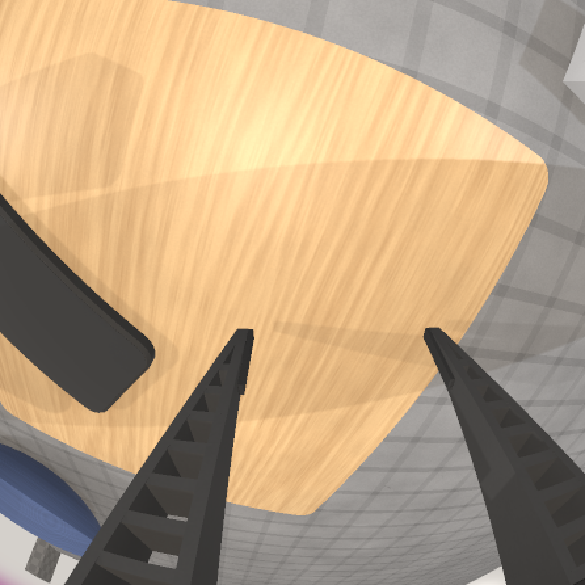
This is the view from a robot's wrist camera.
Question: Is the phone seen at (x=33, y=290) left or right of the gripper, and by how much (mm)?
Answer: 127 left

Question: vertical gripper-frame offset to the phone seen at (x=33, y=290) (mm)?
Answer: 16 up

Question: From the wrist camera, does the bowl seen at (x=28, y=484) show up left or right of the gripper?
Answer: left

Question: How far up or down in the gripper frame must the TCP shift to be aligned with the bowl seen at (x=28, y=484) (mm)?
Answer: 127 down

